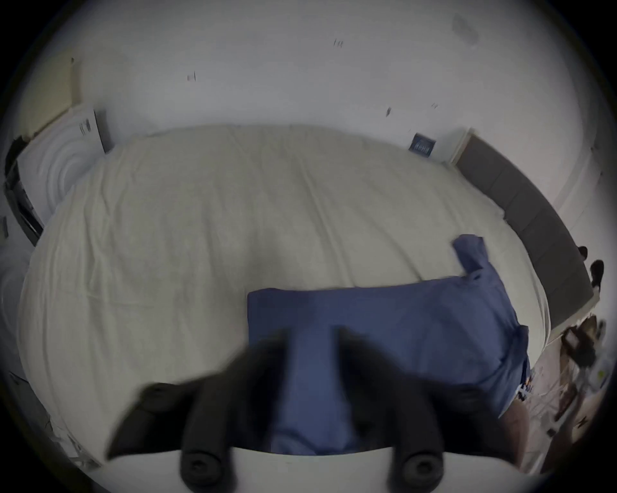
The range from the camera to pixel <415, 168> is 25.6 in.
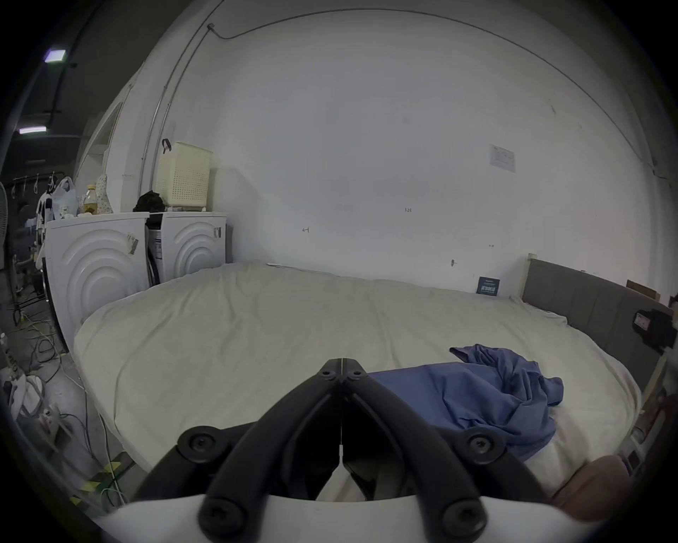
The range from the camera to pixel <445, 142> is 40.1 in.
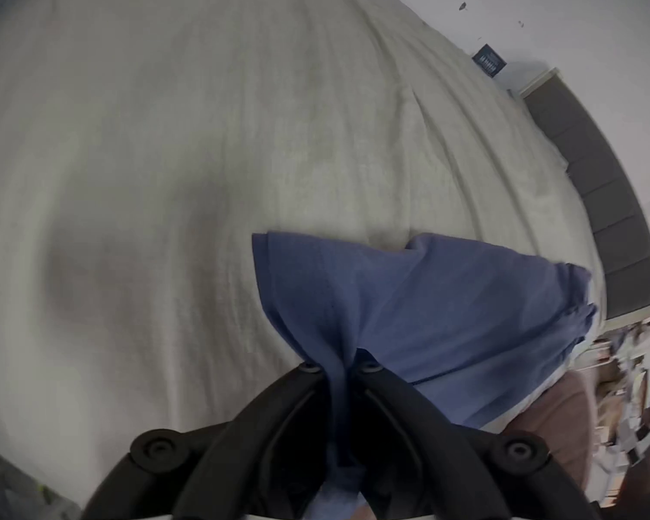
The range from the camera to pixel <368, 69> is 8.9 in.
